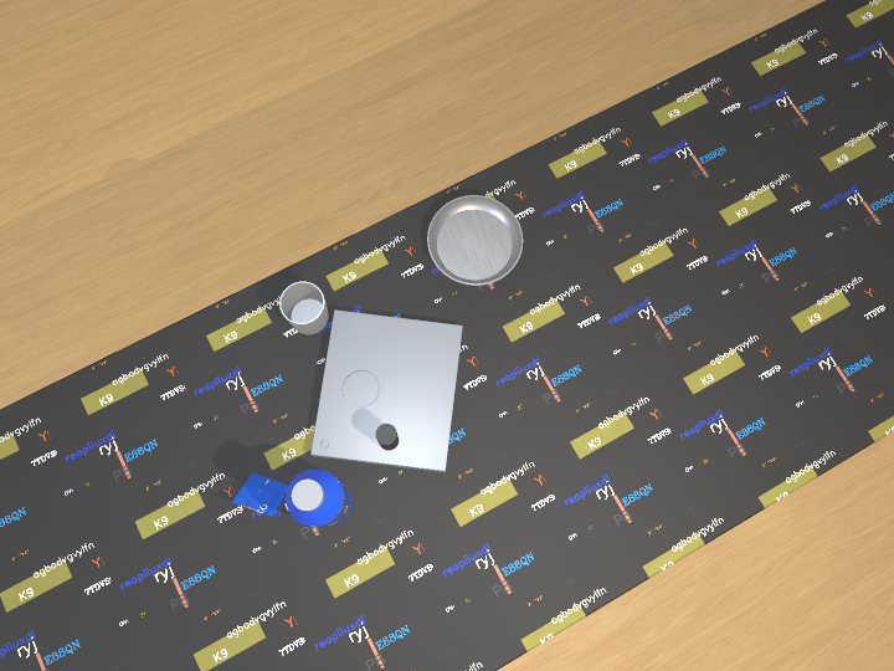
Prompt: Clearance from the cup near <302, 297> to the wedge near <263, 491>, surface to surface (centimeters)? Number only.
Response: 17.4

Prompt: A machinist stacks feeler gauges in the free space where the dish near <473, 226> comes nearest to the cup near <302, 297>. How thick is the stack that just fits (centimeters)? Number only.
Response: 14.0

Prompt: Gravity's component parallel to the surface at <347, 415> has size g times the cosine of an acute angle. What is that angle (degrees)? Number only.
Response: 90

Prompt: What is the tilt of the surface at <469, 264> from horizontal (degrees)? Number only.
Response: 0

